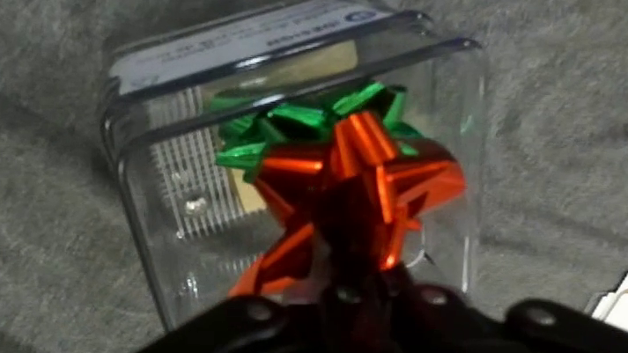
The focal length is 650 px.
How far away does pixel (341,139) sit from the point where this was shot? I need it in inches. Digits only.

6.4

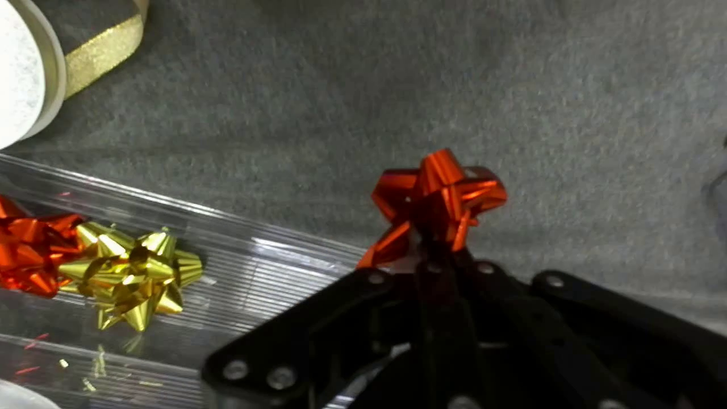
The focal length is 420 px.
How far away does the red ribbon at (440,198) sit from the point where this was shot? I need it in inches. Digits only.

5.5

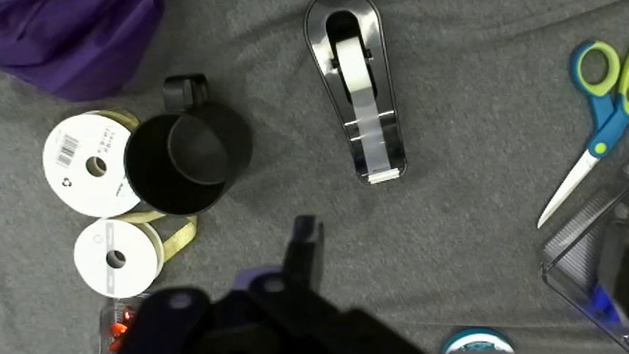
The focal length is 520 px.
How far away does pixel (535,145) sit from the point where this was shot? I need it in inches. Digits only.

19.1

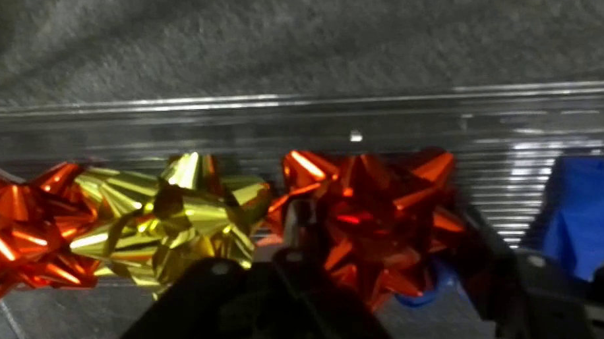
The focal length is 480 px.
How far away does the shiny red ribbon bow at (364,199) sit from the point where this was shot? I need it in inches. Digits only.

5.8

